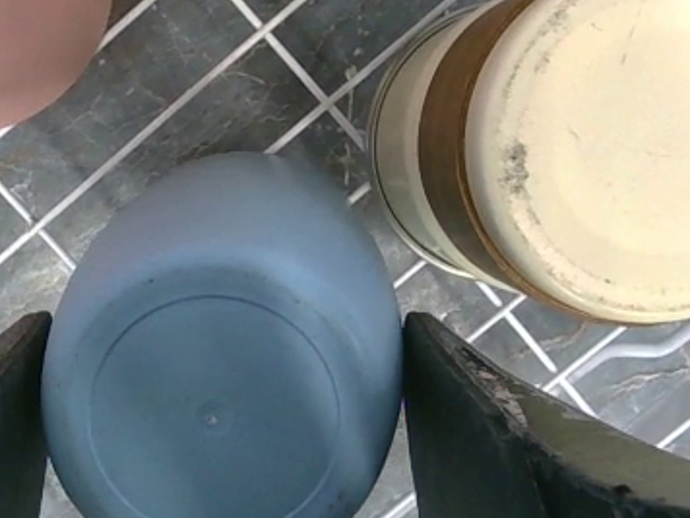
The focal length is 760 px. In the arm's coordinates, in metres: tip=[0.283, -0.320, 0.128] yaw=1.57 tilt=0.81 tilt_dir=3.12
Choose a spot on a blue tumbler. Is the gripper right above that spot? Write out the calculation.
Blue tumbler: at (221, 408)
Going straight down, the gripper lands at: (230, 331)
Offset right in the picture ≈ -0.002 m
Offset up in the picture ≈ -0.005 m
Picture right, in the arm's axes = (cos(yaw), sin(yaw)) = (cos(1.57), sin(1.57)) = (0.001, 1.000)
Picture up, in the arm's axes = (-sin(yaw), cos(yaw)) = (-1.000, 0.001)
Move = offset right × picture right + offset up × picture up = -0.002 × (0.001, 1.000) + (-0.005) × (-1.000, 0.001) = (0.005, -0.002) m
Goal = tip + move = (0.283, -0.320) + (0.005, -0.002) = (0.288, -0.322) m
Length of the move = √(0.005² + (-0.002)²) = 0.005 m
Lined up (within 0.02 m)? 0.005 < 0.02, so yes
